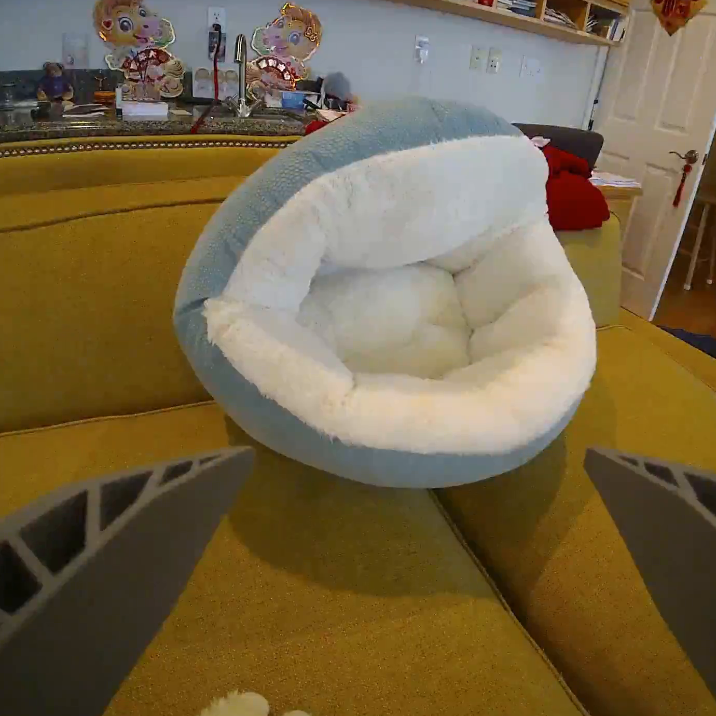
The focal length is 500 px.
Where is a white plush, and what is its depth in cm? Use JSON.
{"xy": [407, 306], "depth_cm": 63.6}
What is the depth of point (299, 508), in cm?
46.4
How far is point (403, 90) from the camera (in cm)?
222.2
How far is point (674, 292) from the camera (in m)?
3.22
